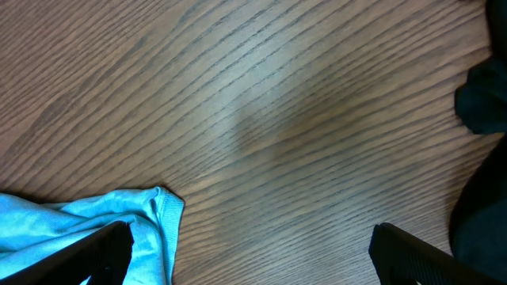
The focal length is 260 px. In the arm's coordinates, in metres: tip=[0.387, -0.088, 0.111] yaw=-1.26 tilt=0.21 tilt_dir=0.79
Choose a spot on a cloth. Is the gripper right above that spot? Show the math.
Cloth: pixel (41, 228)
Where the gripper would land: (266, 149)
Error right in the image: about -0.195 m
Error up in the image: about -0.071 m
Image right, in the arm's axes = (cos(yaw), sin(yaw)) = (cos(-1.26), sin(-1.26)) = (0.306, -0.952)
Image up, in the arm's axes = (-sin(yaw), cos(yaw)) = (0.952, 0.306)
Move = error right * image right + error up * image up = -0.195 * (0.306, -0.952) + (-0.071) * (0.952, 0.306) = (-0.127, 0.164) m
Goal = tip + move = (0.387, -0.088) + (-0.127, 0.164) = (0.260, 0.076) m
Length of the move = sqrt((-0.127)^2 + 0.164^2) = 0.207 m
Lined up (within 0.02 m)? 0.207 >= 0.02, so no
